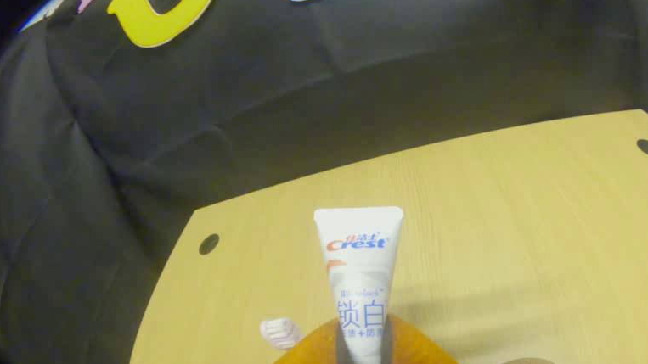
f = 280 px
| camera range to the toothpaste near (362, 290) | 11.6cm |
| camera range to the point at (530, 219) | 25.6cm |
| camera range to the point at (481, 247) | 25.3cm |
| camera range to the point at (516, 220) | 26.3cm |
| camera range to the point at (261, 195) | 54.5cm |
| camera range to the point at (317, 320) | 25.3cm |
